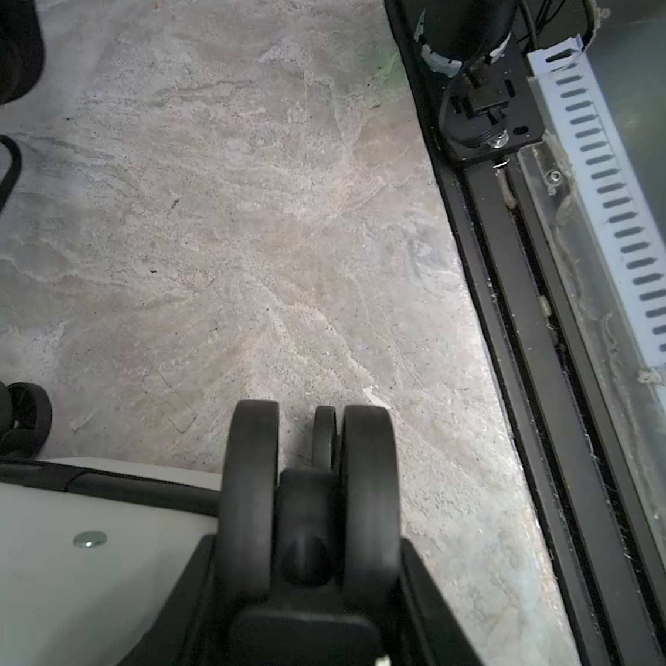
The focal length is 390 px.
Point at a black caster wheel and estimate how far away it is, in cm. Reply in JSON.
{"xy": [369, 459], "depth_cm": 8.0}
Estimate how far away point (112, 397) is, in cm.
32.2
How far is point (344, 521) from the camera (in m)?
0.079
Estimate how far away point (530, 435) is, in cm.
26.4
